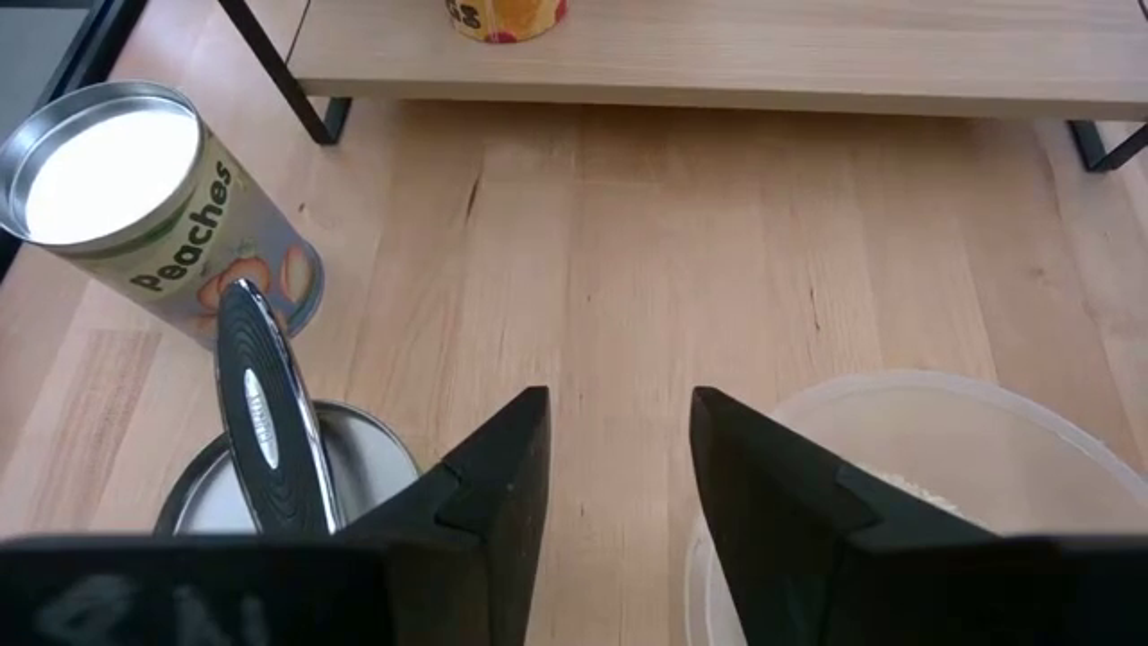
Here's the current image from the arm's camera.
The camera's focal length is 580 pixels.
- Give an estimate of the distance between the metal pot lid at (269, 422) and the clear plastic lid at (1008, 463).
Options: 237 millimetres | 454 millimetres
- 237 millimetres
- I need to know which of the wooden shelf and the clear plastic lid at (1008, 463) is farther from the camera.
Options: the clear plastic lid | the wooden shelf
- the wooden shelf
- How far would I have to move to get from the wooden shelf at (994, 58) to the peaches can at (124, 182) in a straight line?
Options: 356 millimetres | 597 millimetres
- 356 millimetres
